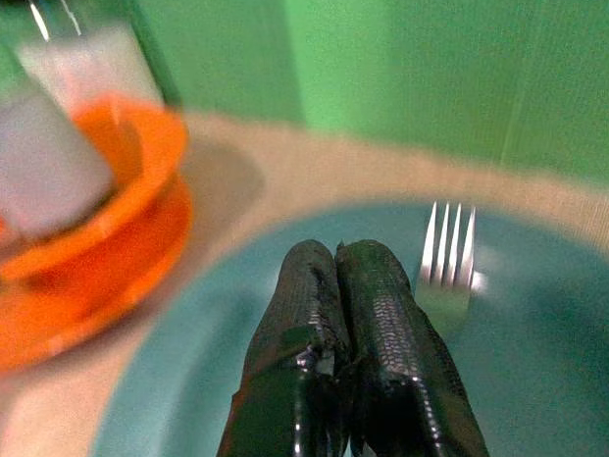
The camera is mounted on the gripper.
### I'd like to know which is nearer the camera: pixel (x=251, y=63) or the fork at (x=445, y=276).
the fork at (x=445, y=276)

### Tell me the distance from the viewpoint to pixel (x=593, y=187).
about 20.9 cm

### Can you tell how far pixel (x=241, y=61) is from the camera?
about 31.1 cm

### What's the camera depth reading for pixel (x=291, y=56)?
about 28.0 cm

